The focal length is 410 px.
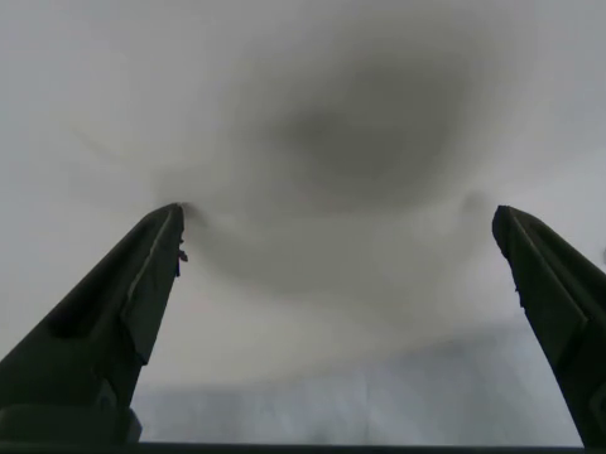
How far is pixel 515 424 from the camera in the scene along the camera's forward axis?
56.9 centimetres

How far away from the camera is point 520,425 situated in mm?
566

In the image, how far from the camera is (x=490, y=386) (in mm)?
598

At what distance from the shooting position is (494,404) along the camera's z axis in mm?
589

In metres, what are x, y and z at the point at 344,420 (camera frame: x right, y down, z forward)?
(0.066, 0.317, 0.678)

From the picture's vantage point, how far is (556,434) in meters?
0.545

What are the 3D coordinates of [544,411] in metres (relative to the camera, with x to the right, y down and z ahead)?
(0.330, 0.253, 0.558)

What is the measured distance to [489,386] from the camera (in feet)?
1.964

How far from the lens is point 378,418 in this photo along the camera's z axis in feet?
2.154

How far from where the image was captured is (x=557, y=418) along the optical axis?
1.806 feet

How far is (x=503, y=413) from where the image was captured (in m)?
0.580
